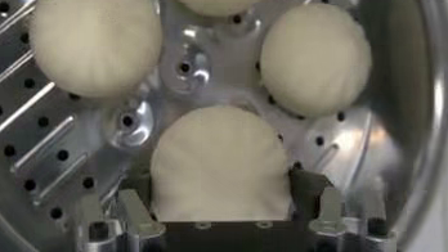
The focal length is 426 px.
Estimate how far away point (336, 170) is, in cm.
28.0
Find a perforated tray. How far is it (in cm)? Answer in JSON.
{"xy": [35, 130], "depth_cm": 25.3}
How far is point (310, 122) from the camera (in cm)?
27.7
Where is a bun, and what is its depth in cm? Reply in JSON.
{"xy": [216, 162], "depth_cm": 23.4}
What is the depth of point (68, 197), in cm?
25.1
